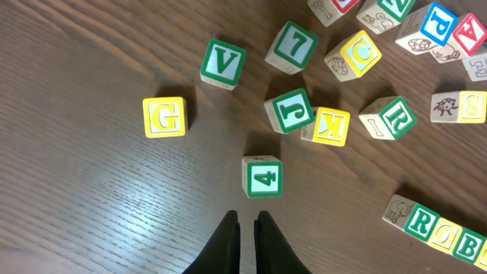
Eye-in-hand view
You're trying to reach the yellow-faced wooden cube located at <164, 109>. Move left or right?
left

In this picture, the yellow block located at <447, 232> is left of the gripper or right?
right

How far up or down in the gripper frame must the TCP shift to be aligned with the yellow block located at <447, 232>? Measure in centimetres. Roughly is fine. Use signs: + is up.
-12

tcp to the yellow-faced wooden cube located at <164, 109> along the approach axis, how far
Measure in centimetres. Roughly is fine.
11

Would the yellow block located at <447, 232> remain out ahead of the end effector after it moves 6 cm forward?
Yes

